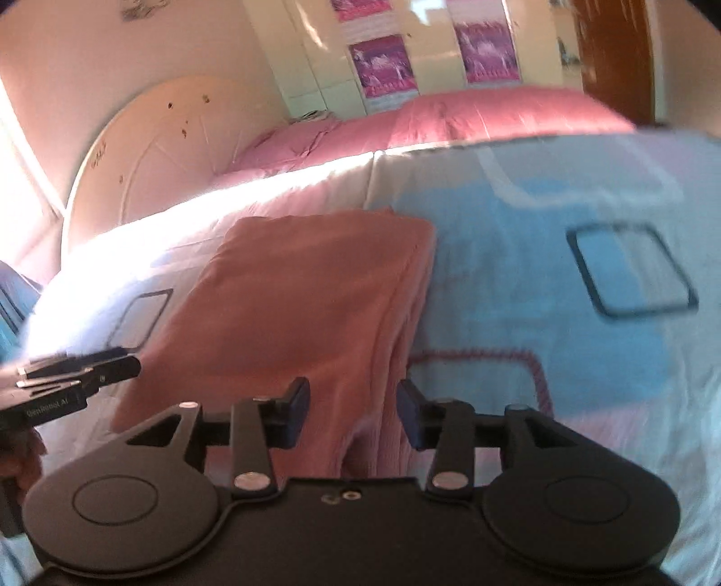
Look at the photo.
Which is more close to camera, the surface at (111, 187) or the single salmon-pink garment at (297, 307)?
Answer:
single salmon-pink garment at (297, 307)
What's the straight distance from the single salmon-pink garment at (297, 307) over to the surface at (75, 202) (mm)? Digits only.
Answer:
1138
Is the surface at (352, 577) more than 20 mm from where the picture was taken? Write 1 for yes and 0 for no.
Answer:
1
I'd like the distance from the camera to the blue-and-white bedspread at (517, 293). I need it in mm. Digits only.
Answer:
226
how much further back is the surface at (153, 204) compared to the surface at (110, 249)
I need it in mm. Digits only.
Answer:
518
